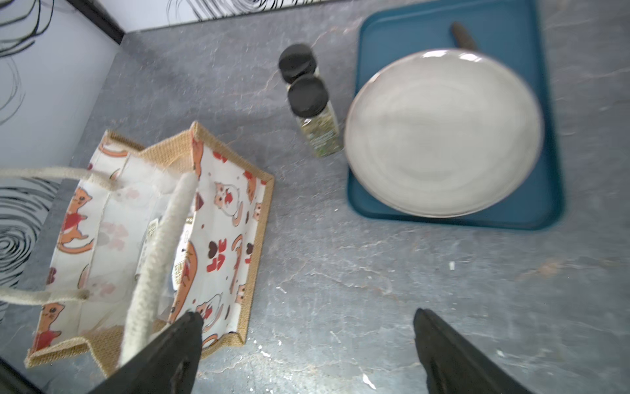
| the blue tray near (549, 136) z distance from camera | 24.2 cm |
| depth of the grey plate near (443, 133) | 27.1 cm |
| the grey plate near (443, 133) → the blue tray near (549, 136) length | 10.4 cm |
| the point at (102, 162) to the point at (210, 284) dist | 19.9 cm |
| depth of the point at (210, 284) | 22.5 cm |
